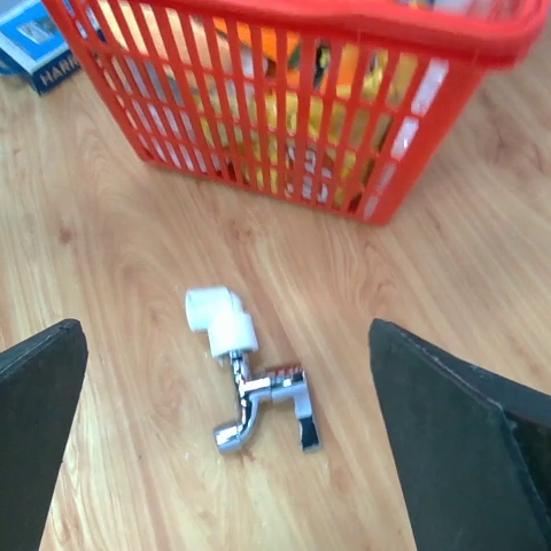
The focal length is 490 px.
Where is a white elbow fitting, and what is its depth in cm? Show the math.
Position in the image: (217, 316)
Edges: (211, 287), (228, 353)
Apparent size = √((228 - 211)² + (353 - 287)²) = 68 px
Physical size ≈ 5.7 cm
Distance = focal length · physical size / apparent size = 490 · 5.7 / 68 = 41.1 cm
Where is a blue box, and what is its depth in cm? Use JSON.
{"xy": [31, 56], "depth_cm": 54.8}
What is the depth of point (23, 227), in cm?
48.6
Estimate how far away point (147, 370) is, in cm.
41.3
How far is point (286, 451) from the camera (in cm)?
37.7
